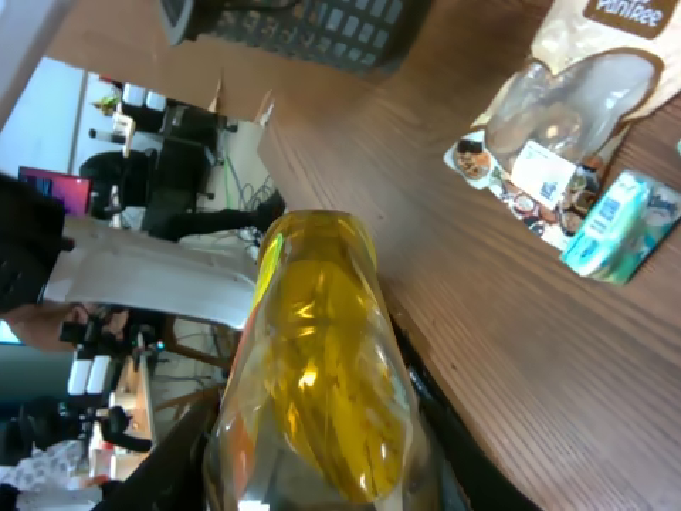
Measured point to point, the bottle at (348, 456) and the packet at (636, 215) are 0.299 m apart.
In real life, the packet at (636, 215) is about 0.075 m long.
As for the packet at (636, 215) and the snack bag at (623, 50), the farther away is the snack bag.
